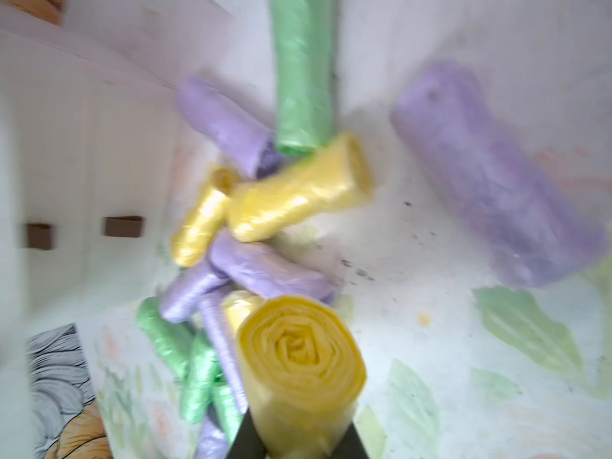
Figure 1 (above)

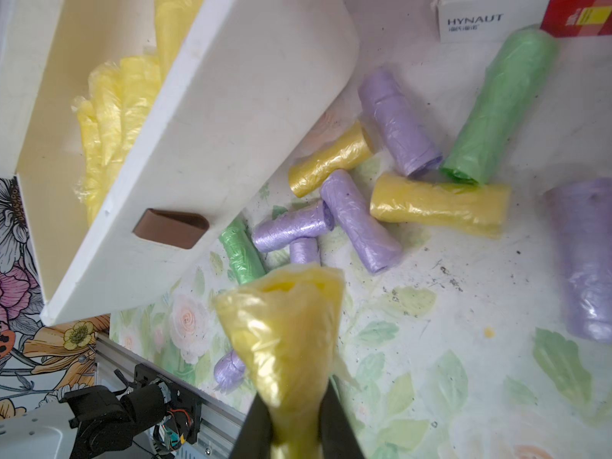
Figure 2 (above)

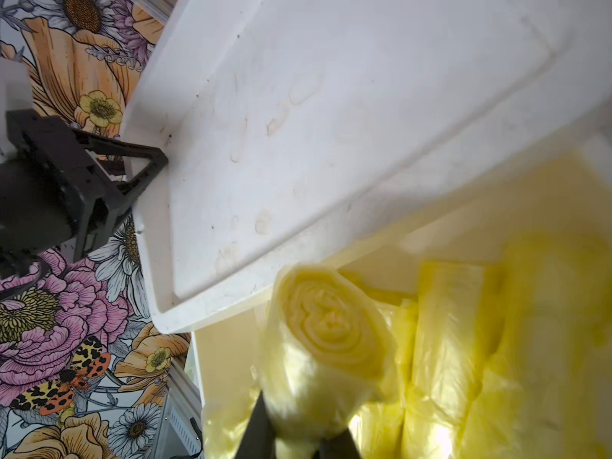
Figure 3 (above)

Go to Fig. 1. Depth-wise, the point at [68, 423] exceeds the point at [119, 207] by twenty-seven centimetres.
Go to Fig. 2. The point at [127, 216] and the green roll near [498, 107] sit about twenty-seven centimetres from each other.
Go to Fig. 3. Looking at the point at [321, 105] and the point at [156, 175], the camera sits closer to the point at [321, 105].
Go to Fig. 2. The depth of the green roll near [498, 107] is twenty-one centimetres.
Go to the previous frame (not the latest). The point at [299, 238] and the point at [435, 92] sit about nineteen centimetres from each other.
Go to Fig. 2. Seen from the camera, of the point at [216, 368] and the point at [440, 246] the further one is the point at [216, 368].
